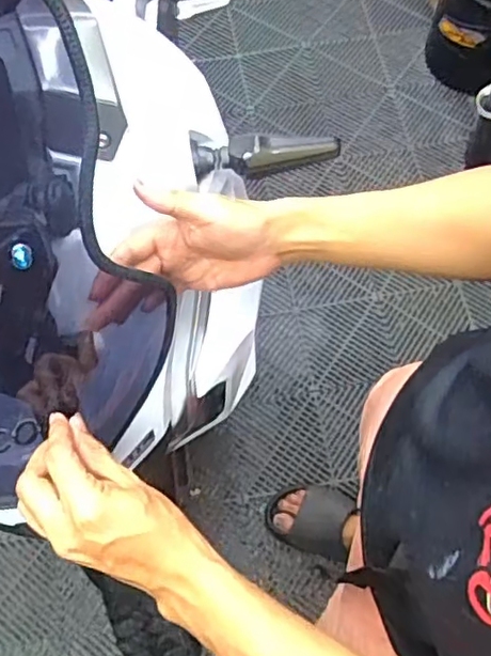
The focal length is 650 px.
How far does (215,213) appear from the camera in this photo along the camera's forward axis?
0.466m

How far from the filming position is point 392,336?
4.758ft

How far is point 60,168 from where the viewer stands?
1.784 ft

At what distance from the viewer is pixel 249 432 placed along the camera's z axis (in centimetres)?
140.7

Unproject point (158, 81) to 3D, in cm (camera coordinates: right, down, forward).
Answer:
(-8.4, -23.6, 59.3)

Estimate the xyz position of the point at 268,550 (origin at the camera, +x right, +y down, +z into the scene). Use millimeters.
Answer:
(42, 436, 1345)

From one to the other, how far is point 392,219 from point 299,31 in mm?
1437

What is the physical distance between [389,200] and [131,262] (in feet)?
0.663

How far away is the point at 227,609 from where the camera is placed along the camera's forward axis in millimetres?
430

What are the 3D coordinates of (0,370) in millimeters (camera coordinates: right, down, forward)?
(-210, 32, 550)

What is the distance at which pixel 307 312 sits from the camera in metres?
1.491

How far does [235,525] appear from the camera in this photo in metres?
1.355

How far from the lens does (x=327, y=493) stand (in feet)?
4.415

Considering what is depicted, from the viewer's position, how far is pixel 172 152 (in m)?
0.636

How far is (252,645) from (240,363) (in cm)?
30.2
